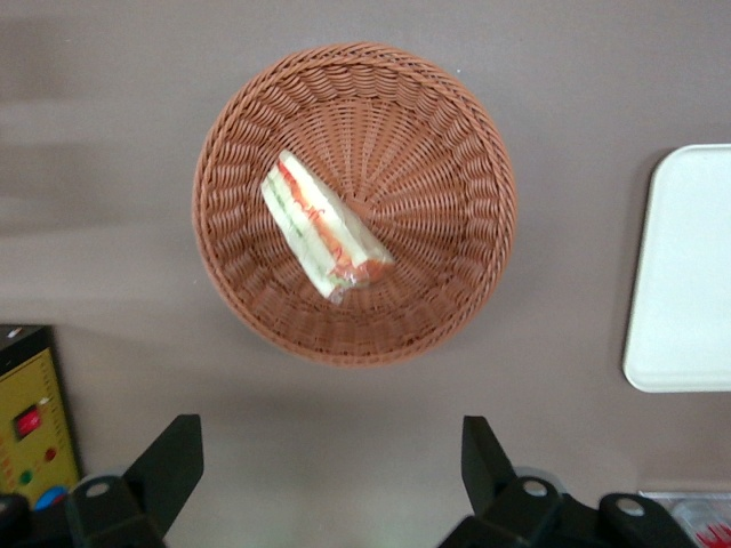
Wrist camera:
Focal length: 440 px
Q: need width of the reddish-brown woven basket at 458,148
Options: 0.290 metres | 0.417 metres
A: 0.290 metres
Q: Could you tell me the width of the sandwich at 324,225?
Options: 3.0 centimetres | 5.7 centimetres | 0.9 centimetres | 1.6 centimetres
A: 5.7 centimetres
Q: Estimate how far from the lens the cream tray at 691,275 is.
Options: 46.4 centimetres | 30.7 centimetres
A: 46.4 centimetres
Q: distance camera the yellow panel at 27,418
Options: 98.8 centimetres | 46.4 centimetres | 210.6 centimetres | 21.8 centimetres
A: 46.4 centimetres
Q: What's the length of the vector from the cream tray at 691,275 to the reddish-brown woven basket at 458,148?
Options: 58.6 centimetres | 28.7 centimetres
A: 28.7 centimetres
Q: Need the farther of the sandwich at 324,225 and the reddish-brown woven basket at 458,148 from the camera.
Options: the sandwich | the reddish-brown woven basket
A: the reddish-brown woven basket
